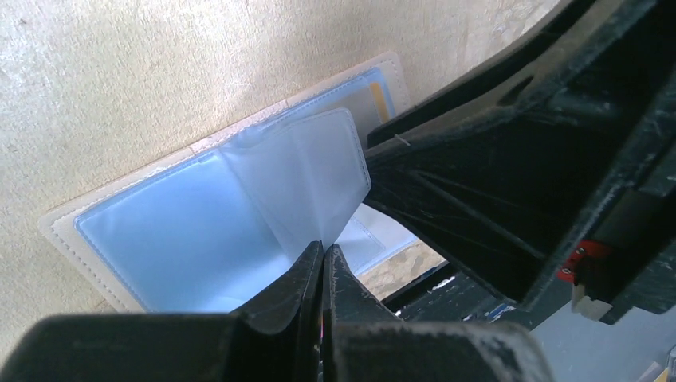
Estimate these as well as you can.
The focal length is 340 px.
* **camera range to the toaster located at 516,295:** no toaster in this image
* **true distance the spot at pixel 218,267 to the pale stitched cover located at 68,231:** 0.057 m
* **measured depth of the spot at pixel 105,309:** 0.141 m
